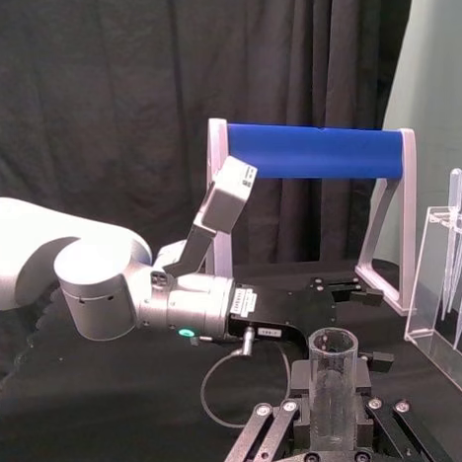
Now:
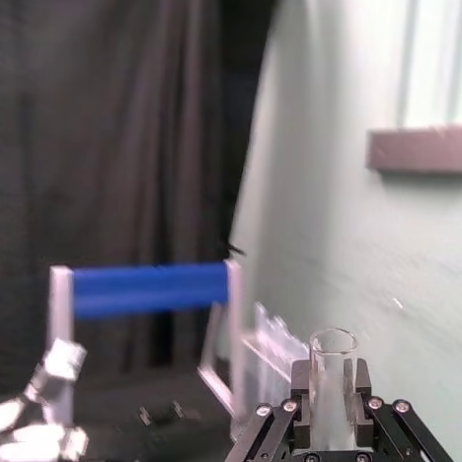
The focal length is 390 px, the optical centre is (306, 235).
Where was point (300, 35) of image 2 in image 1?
out of view
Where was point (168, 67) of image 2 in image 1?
out of view
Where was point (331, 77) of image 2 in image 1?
out of view
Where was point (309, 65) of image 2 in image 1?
out of view
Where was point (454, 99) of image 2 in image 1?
out of view
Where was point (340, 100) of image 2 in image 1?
out of view
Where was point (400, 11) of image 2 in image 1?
out of view
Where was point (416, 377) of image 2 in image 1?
out of view
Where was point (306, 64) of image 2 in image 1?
out of view
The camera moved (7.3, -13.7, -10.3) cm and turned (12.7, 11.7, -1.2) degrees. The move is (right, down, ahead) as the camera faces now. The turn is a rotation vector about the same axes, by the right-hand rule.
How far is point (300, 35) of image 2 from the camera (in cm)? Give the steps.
Match in image 1: out of view, so can't triangulate
Depth ≈ 150.4 cm
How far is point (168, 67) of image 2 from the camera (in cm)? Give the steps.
Match in image 1: out of view, so can't triangulate
Depth ≈ 114.8 cm
